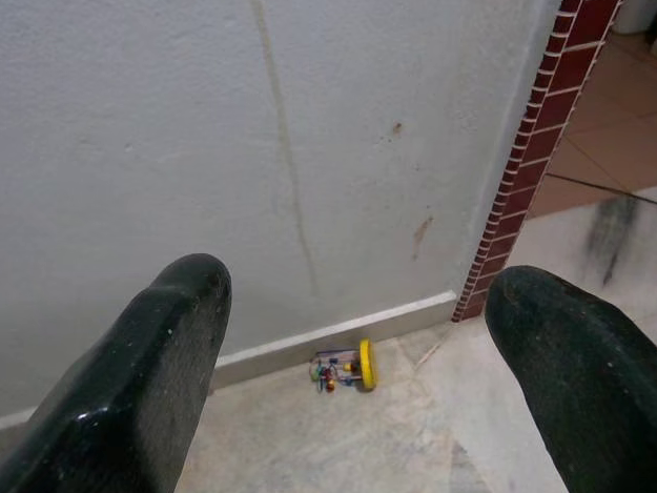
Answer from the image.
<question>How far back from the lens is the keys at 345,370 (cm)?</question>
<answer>Estimated at 83.1 centimetres.</answer>
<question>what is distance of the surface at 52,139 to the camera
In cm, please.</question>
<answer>Approximately 39.6 centimetres.</answer>
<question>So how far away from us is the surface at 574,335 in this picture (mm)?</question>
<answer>Its depth is about 73 millimetres.</answer>
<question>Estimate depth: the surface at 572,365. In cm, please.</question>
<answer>The surface at 572,365 sits about 7.2 centimetres away.</answer>
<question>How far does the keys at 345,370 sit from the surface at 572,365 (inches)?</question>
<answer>~31.1 inches</answer>
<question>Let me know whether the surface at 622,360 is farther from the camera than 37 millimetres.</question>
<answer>Yes.</answer>
